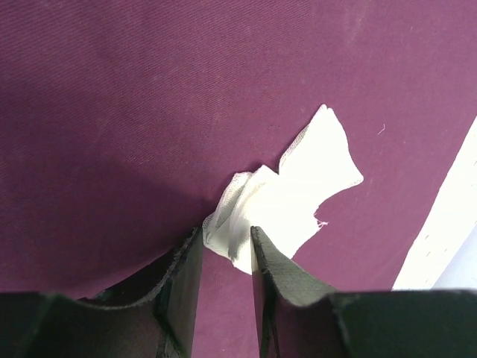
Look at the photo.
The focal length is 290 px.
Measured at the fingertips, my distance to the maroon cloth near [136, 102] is 8 centimeters.
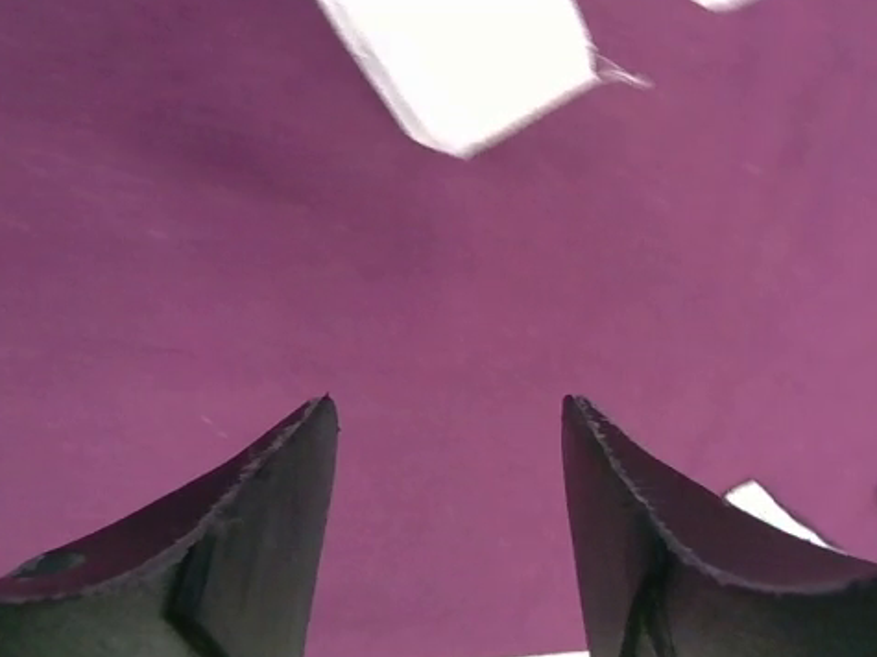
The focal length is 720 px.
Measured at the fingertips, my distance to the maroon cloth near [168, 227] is 9 centimeters.
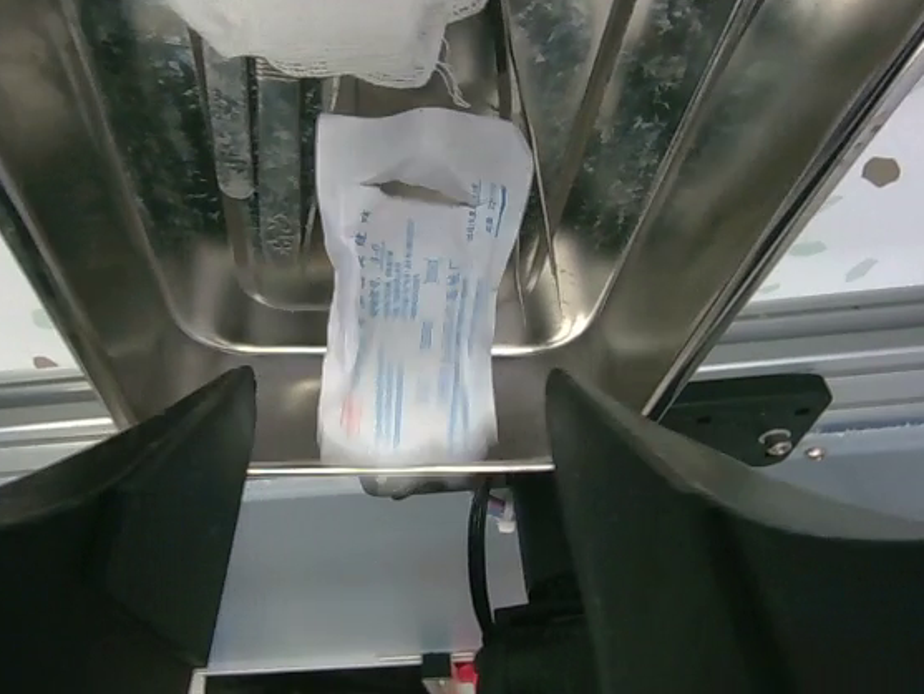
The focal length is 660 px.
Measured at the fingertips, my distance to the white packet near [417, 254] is 3 centimeters.
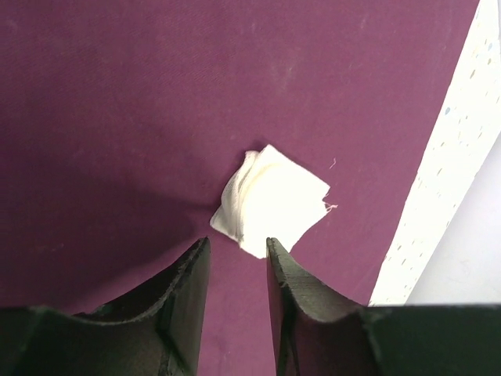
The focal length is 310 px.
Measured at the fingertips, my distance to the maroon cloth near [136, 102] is 8 centimeters.
